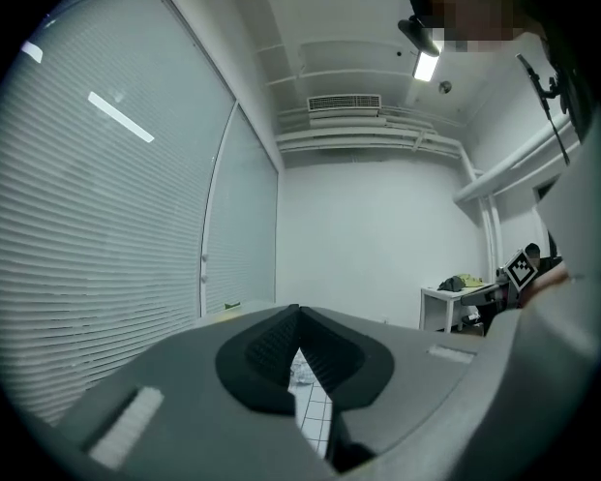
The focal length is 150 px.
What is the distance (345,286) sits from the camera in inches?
69.24

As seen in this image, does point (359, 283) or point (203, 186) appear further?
point (359, 283)

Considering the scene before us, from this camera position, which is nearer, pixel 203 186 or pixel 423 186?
pixel 203 186

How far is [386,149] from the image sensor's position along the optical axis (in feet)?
6.810

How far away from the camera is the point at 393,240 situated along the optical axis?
5.867 ft

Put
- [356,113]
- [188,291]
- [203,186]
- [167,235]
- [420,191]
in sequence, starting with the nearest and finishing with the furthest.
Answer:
[167,235] → [188,291] → [203,186] → [356,113] → [420,191]

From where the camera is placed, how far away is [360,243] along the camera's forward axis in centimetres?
183.5

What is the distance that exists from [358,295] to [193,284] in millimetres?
1754

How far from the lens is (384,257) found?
1.765 meters

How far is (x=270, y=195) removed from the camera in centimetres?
160.7

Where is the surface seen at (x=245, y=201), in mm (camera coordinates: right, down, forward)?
(-435, -304, 1084)

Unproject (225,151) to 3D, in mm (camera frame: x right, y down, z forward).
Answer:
(-494, -582, 798)

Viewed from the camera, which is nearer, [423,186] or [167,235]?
[167,235]

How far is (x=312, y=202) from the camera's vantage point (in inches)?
79.43

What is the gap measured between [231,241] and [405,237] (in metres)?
2.099

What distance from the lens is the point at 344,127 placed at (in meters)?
1.601

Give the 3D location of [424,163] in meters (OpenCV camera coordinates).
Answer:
(2.207, -1.359, 1.937)

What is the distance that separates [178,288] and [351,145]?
7.911ft

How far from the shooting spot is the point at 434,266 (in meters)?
1.647

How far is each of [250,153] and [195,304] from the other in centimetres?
121.1

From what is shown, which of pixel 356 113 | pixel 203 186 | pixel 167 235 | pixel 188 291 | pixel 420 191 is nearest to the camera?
pixel 167 235

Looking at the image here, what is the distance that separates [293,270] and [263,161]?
134.5 centimetres

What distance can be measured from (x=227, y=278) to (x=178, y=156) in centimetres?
72.3
